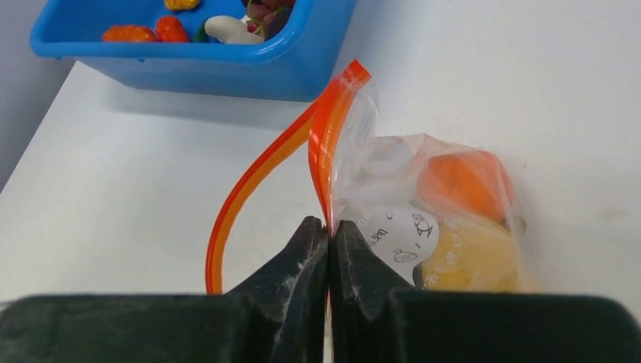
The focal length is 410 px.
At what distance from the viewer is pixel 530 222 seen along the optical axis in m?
0.33

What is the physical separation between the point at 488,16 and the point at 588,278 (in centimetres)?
27.2

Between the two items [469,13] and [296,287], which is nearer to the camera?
[296,287]

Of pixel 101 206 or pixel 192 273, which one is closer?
pixel 192 273

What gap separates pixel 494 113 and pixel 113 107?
51.3 centimetres

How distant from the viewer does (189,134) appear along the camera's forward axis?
514 millimetres

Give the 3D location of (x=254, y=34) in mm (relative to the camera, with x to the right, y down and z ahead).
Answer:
(-79, -176, 486)

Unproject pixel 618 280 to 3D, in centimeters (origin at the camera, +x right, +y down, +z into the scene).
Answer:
(22.0, 7.3, 28.9)

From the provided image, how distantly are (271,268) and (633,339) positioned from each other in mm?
77

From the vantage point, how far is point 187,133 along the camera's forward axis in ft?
1.69

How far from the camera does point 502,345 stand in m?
0.03

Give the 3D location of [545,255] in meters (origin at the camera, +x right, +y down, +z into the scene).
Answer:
(0.178, 0.059, 0.313)

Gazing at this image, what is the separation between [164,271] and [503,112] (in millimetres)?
386

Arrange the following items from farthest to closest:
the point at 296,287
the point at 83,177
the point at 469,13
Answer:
the point at 83,177, the point at 469,13, the point at 296,287

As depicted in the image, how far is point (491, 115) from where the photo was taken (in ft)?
1.22

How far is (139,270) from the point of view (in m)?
0.47

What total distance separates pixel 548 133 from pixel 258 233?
29.0cm

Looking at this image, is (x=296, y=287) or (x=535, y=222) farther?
(x=535, y=222)

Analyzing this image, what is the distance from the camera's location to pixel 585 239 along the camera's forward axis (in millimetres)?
306

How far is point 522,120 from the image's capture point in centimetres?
35.9

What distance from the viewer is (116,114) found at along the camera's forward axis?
58.6 cm

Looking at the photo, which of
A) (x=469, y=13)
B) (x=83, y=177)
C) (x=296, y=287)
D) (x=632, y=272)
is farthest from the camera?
(x=83, y=177)

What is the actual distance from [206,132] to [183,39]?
0.15 meters
